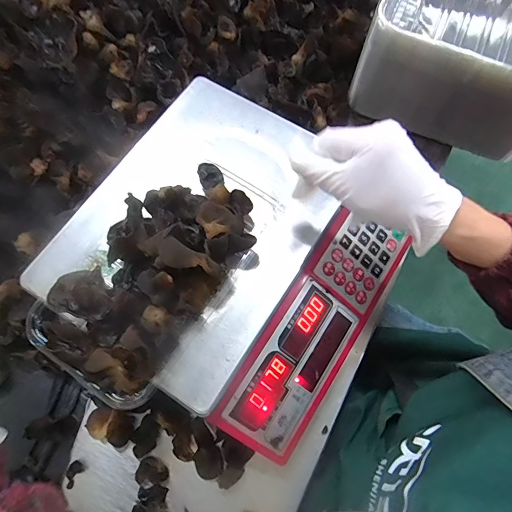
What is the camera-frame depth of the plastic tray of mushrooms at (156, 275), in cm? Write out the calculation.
Opposite edges: (240, 190), (79, 382)
True size across the view ≈ 22.4 cm
Size in the image = √((240 - 79)² + (382 - 190)²) = 251 px
Focal length ≈ 380 px
Distance from the camera = focal length · true size / size in the image = 380 · 22.4 / 251 = 33.9 cm
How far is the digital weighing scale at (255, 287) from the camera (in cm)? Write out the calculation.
Opposite edges: (310, 135), (86, 389)
True size across the view ≈ 35.7 cm
Size in the image = √((310 - 86)² + (389 - 135)²) = 339 px
Distance from the camera = focal length · true size / size in the image = 380 · 35.7 / 339 = 40.0 cm
